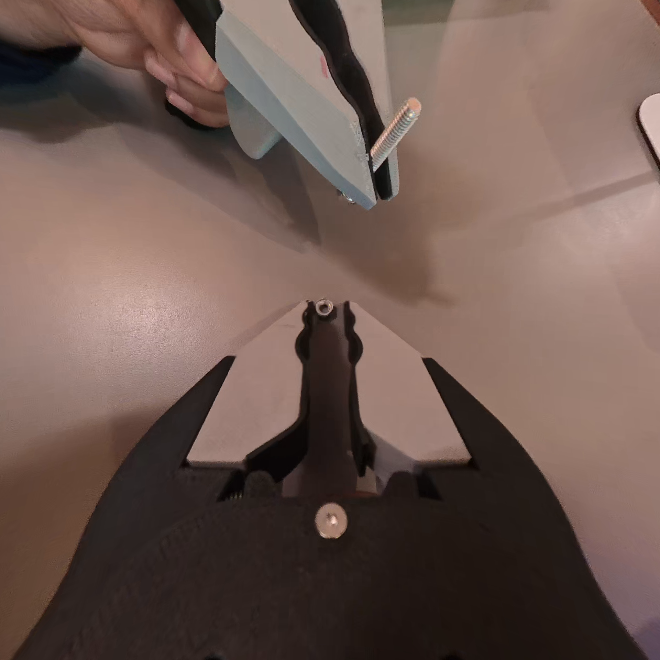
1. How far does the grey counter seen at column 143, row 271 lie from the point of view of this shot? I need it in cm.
It's 15.2 cm away.
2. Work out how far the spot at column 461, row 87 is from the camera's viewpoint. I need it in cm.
Close to 20.7 cm.
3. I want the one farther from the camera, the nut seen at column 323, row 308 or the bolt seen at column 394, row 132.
It's the nut.
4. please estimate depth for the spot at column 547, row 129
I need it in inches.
Depth: 8.0 in.
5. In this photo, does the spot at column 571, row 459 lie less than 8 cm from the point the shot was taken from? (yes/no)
no
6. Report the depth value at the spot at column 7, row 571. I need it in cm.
Depth: 11.6 cm.
